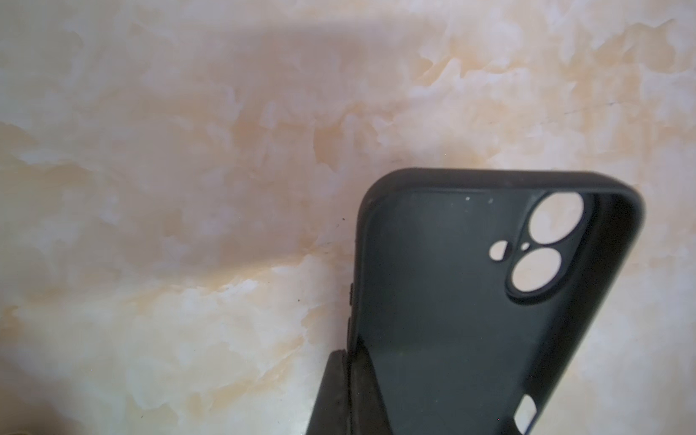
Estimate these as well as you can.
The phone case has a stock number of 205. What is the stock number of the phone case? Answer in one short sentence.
The stock number of the phone case is 205.

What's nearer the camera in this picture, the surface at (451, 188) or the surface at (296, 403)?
The surface at (451, 188).

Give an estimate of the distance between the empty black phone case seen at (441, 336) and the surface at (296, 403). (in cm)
8.4 centimeters.

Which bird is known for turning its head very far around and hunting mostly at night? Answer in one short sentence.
The owl is known for turning its head very far around and hunting mostly at night.

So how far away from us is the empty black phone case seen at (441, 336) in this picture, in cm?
10.9 centimeters.

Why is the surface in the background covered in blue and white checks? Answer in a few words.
It isn't; it has a cream and peach marbled pattern.

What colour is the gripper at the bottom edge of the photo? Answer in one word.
Black

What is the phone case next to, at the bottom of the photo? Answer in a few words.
The tips of the gripper

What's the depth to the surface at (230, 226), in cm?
13.5 centimeters.

